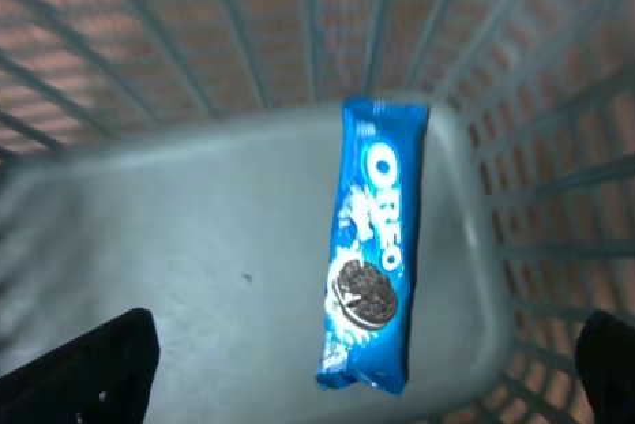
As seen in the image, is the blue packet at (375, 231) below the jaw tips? no
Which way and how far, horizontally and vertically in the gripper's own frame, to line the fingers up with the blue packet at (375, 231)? 0.8 centimeters right / 10.2 centimeters down
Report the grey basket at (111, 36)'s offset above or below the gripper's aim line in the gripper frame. 4.2 centimeters up
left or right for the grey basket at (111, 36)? left
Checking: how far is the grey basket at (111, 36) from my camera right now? 20.7 centimeters
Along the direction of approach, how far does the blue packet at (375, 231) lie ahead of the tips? 20.0 centimeters
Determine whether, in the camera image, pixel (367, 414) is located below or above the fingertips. below
